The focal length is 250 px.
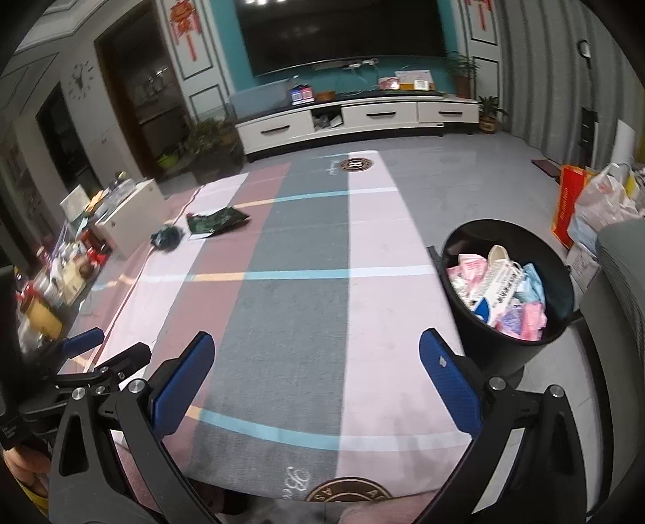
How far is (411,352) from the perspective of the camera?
0.231 metres

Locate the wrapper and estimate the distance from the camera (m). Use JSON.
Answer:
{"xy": [217, 219], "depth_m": 0.440}

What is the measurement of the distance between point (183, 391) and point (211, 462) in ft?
0.645

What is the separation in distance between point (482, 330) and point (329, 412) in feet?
0.587

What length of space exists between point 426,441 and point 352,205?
0.376 m

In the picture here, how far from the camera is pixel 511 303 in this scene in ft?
0.868

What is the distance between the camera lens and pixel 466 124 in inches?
65.95

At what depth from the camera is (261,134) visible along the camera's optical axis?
1737 mm

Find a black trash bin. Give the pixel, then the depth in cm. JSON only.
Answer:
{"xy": [508, 294], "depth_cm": 26.9}

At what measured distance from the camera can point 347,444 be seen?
17.9cm

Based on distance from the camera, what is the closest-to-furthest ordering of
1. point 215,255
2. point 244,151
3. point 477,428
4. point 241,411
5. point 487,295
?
point 477,428 → point 241,411 → point 487,295 → point 215,255 → point 244,151

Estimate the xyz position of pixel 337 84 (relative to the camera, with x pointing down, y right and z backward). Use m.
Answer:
(-1.488, 0.148, -1.686)

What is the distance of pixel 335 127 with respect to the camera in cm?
174.2

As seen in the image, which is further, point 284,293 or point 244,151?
point 244,151

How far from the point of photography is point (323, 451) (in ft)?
0.583

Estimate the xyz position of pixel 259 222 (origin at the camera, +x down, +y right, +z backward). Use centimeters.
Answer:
(-7.5, -11.2, -45.2)

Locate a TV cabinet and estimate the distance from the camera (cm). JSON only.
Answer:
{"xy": [355, 117], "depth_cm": 165.5}

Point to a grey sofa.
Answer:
(621,290)

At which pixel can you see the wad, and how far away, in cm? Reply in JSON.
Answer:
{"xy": [167, 238], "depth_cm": 43.6}

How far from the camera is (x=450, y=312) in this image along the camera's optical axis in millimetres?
252

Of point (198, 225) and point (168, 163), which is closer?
point (198, 225)

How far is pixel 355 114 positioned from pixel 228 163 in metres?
1.035
